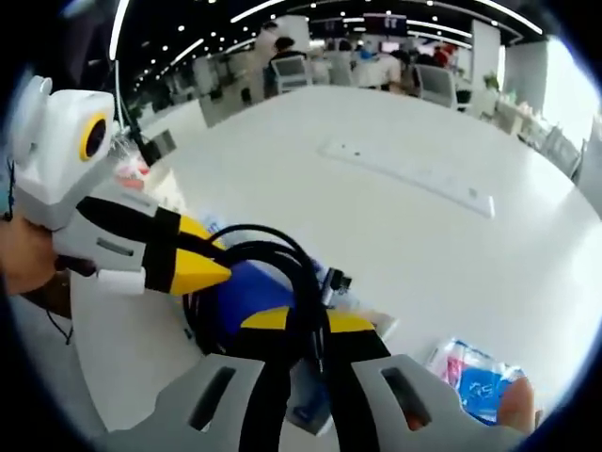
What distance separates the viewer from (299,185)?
0.270 m

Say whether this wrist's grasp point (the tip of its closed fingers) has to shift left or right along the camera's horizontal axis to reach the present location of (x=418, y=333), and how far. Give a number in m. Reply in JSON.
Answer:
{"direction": "right", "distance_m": 0.081}

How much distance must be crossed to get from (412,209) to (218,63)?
495.4 centimetres

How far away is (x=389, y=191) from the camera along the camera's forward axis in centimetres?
23.9

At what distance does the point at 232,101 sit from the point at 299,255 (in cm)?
494.7

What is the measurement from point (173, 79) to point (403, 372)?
521.6 centimetres

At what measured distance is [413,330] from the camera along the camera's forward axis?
0.128 metres

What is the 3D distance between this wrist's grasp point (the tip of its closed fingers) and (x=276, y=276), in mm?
58

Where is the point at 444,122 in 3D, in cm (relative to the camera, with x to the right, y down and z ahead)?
(39.2, -27.9, 40.7)

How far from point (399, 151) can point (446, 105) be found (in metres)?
1.869

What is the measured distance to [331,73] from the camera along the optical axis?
224.0 centimetres

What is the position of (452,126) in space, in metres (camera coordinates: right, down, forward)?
(0.409, -0.265, 0.392)

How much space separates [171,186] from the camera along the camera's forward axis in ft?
0.659

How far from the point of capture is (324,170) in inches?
11.27

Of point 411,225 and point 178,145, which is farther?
point 178,145

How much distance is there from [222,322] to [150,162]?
84.8 centimetres

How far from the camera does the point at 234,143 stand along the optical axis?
41.4 centimetres

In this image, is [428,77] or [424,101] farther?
[428,77]

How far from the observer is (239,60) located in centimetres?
305.4

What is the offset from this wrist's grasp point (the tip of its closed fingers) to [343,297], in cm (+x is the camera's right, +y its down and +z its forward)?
(2.0, 0.5, 2.3)

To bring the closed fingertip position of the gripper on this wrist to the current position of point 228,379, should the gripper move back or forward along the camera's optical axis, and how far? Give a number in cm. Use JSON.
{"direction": "back", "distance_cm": 7.8}

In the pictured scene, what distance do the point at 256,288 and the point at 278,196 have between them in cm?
13.5

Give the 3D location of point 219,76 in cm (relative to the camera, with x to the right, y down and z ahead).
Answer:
(-192.2, -329.0, 332.4)

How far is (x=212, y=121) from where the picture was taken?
3.215m

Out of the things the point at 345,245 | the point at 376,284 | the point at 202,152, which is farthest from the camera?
the point at 202,152

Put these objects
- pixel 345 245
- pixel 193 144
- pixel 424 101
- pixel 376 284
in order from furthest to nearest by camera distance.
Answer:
pixel 424 101
pixel 193 144
pixel 345 245
pixel 376 284
